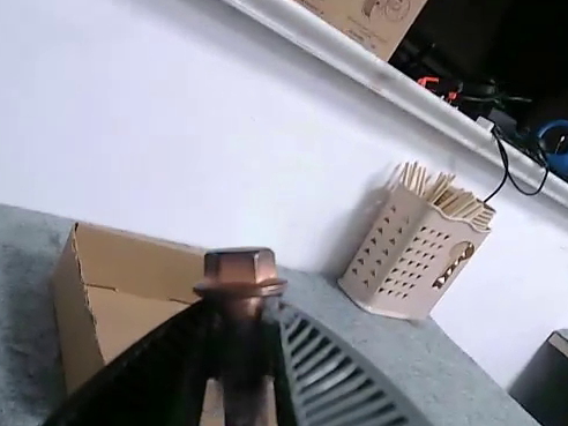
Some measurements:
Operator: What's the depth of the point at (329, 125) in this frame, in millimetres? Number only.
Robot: 580
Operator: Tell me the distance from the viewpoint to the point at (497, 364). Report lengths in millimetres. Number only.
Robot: 1060
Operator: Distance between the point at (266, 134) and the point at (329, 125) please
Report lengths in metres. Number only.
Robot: 0.079
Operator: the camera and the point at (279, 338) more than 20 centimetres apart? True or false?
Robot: false
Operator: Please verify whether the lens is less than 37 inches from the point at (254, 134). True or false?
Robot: true
